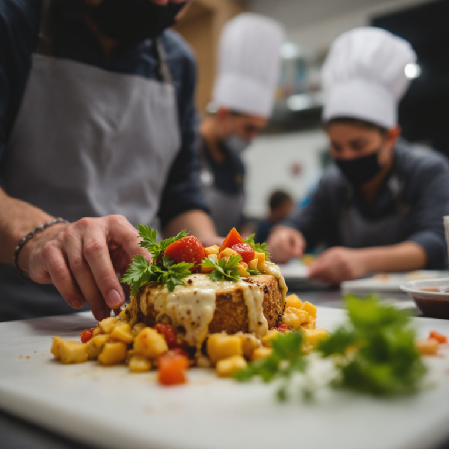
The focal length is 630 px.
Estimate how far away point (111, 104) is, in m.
0.994
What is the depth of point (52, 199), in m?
0.937
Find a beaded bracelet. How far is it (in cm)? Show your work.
Position in the image: (28, 238)
Edges: (13, 264), (55, 218)
Size in the image = √((55 − 13)² + (264 − 218)²) = 62 px
Physical size ≈ 8.0 cm
Depth = focal length × physical size ÷ size in the image = 630 × 8.0 ÷ 62 = 81.3 cm
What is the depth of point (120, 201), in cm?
100.1
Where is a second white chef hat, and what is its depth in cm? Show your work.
Position in the image: (248, 65)
Edges: (242, 113), (254, 13)
Size in the image = √((254 − 242)² + (113 − 13)²) = 101 px
Physical size ≈ 27.1 cm
Depth = focal length × physical size ÷ size in the image = 630 × 27.1 ÷ 101 = 169.0 cm
